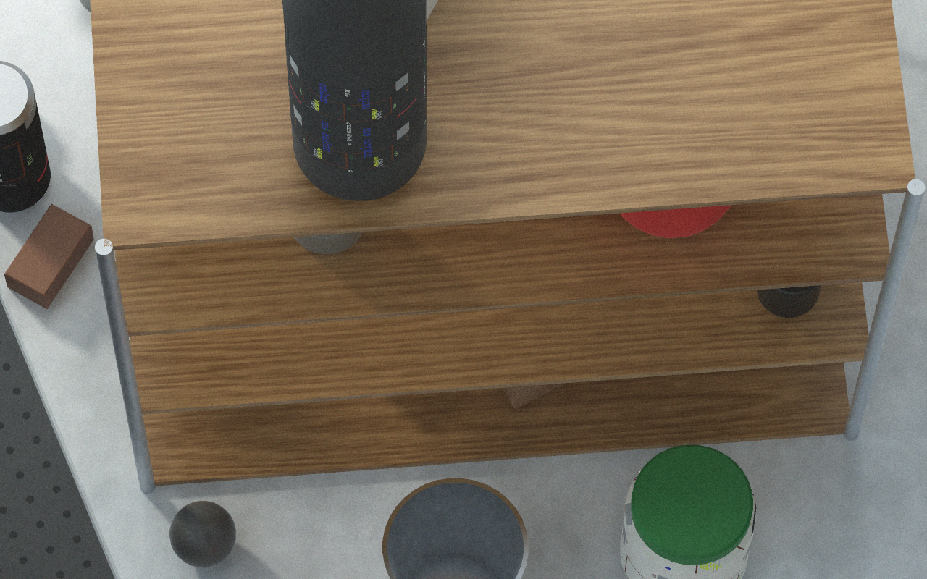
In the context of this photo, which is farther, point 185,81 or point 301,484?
point 301,484

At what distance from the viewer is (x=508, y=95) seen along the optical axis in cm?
244.9

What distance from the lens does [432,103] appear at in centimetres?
244.7

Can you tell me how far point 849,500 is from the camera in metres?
2.788

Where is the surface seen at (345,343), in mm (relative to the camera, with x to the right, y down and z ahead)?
(-74, 34, 2677)

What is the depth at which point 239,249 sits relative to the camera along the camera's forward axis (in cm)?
255.6

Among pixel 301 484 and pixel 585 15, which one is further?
pixel 301 484

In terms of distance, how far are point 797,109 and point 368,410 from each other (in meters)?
0.472

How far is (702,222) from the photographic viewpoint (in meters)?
2.518

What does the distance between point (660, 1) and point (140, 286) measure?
35.4 cm

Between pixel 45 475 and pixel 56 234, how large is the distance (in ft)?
3.203

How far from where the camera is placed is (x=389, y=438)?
2.795 meters

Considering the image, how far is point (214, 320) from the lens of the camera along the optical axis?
2539mm

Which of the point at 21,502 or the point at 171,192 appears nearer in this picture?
the point at 171,192

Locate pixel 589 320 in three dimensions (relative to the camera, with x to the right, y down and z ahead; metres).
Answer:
(0.078, 0.019, 2.684)

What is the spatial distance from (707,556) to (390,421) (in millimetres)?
253

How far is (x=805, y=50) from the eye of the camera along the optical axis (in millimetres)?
2461
